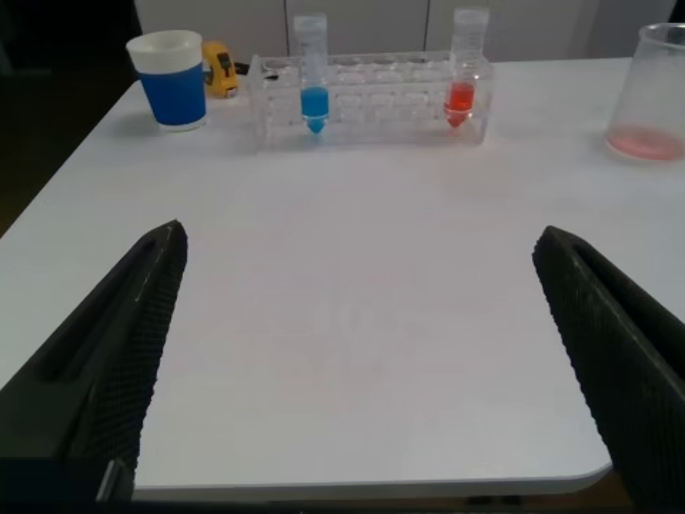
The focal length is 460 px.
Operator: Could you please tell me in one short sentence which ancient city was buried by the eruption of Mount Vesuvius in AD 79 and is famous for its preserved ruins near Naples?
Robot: The city was Pompeii.
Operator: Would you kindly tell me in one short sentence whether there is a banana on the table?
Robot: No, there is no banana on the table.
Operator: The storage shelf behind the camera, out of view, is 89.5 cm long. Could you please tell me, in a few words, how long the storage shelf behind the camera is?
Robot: It is 89.5 cm long.
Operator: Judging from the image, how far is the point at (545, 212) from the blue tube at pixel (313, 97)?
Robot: 0.235 m.
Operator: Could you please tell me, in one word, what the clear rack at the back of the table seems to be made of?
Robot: Plastic
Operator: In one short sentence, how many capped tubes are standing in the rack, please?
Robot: There are two capped tubes standing in the rack.
